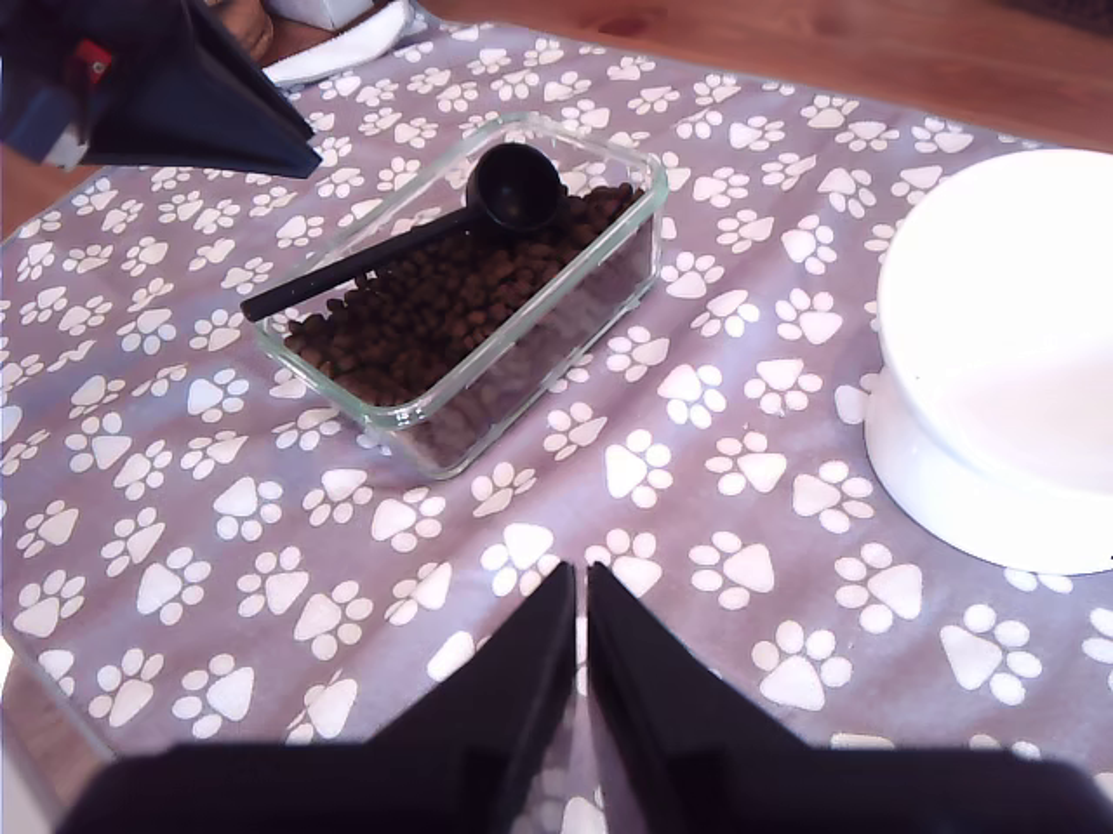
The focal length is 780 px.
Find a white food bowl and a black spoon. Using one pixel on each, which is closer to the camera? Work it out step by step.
White food bowl: pixel (992, 403), depth ~ 28.3 cm
Black spoon: pixel (515, 191), depth ~ 39.5 cm
Compare the depths: 28.3 < 39.5
Answer: white food bowl
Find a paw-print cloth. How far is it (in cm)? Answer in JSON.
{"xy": [221, 574], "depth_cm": 35.1}
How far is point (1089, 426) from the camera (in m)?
0.271
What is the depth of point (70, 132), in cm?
20.5
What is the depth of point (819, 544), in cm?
30.7
